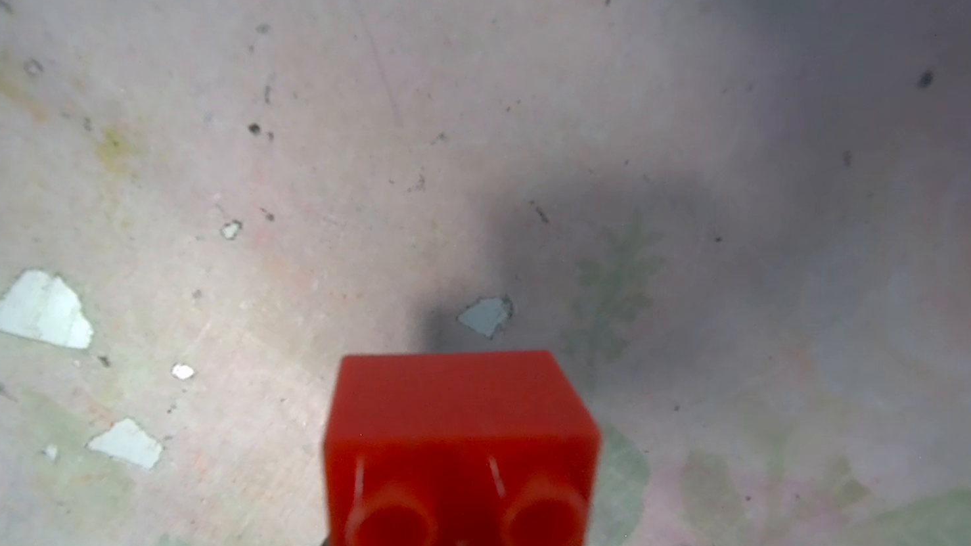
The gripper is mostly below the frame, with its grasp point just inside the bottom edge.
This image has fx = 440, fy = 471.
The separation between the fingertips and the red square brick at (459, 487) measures 2 in.
